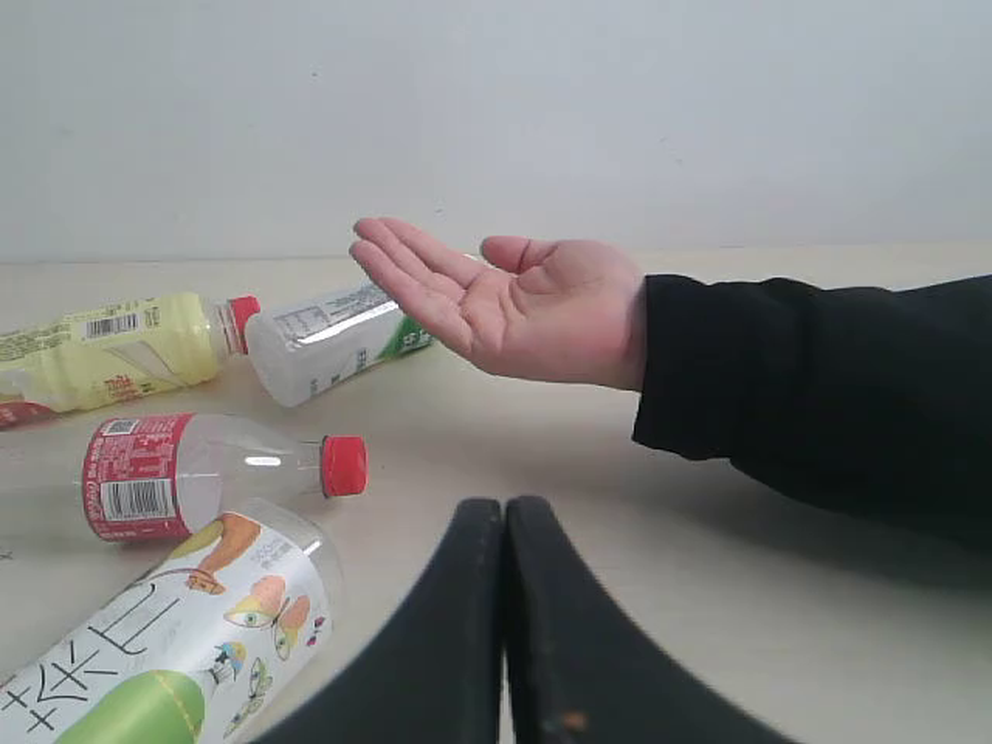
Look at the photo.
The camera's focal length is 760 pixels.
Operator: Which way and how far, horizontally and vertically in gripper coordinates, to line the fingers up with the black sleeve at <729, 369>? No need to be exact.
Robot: 4 inches to the right; 2 inches down.
